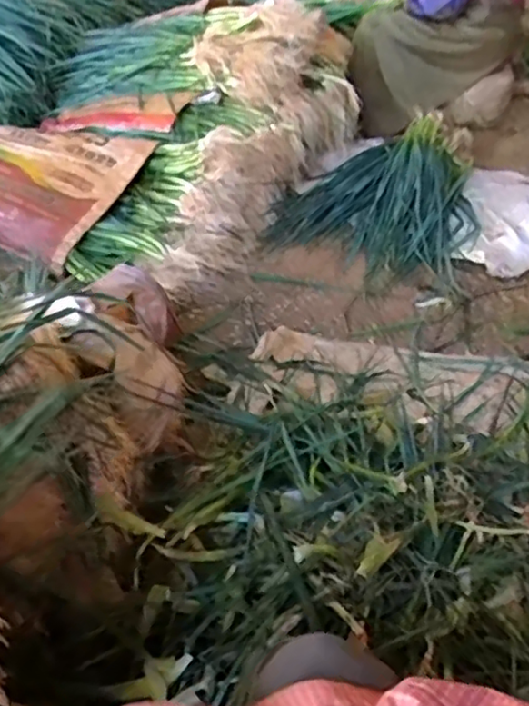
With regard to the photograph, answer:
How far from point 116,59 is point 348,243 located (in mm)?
902

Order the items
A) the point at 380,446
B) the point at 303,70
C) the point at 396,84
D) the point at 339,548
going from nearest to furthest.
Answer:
1. the point at 339,548
2. the point at 380,446
3. the point at 303,70
4. the point at 396,84

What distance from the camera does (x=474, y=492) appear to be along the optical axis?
0.926 meters

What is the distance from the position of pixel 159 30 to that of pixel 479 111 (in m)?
1.061

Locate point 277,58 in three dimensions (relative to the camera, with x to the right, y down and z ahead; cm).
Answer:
(3.4, -77.0, 168.7)

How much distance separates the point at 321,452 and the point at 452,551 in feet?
0.759

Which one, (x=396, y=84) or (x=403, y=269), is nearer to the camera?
(x=403, y=269)

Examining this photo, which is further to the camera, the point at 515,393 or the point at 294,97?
the point at 294,97

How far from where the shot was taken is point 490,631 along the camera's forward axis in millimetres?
804

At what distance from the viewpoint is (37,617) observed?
656 mm

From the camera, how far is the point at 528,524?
93.1 centimetres

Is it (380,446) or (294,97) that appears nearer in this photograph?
(380,446)

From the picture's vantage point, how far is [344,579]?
77.4 centimetres

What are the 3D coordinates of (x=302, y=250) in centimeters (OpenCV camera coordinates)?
(9.2, -25.1, 157.3)

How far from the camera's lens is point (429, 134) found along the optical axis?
1831 millimetres

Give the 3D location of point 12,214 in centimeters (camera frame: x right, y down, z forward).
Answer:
(-63.9, -35.0, 161.6)

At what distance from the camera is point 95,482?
73.4 cm

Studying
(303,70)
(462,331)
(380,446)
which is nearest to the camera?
(380,446)

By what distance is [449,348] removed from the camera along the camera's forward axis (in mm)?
1355

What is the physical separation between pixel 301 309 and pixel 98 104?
37.31 inches

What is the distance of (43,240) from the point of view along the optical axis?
155.2 centimetres

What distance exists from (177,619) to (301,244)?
3.430ft

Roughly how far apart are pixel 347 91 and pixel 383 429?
118.1 cm
